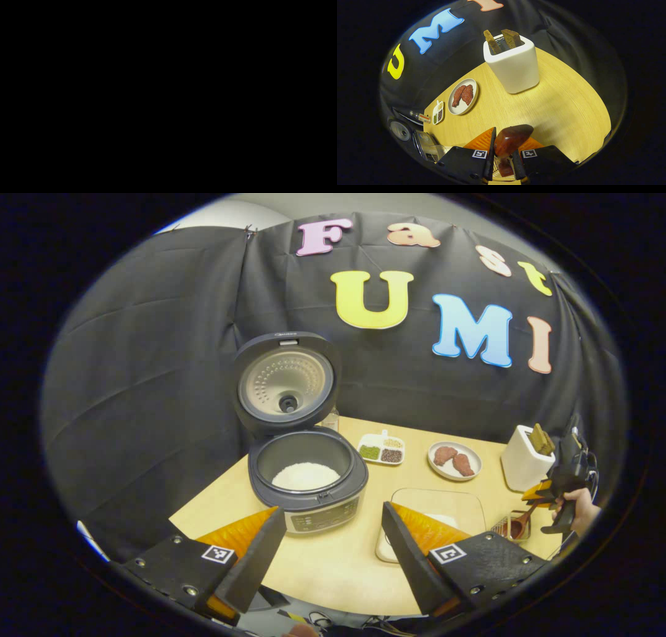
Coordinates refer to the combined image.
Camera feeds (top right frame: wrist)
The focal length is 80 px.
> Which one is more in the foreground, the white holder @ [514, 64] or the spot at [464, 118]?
Between the white holder @ [514, 64] and the spot at [464, 118], the one more in the foreground is the white holder @ [514, 64].
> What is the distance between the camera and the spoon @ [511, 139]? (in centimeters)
The camera is separated from the spoon @ [511, 139] by 6.2 cm.
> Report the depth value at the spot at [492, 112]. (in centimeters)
The distance between the lens and the spot at [492, 112] is 27.6 cm.
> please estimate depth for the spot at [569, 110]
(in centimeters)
The spot at [569, 110] is at a depth of 16.9 cm.
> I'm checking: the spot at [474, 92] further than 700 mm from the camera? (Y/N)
N
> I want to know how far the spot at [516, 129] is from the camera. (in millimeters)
Seen from the camera, the spot at [516, 129] lies at a depth of 69 mm.
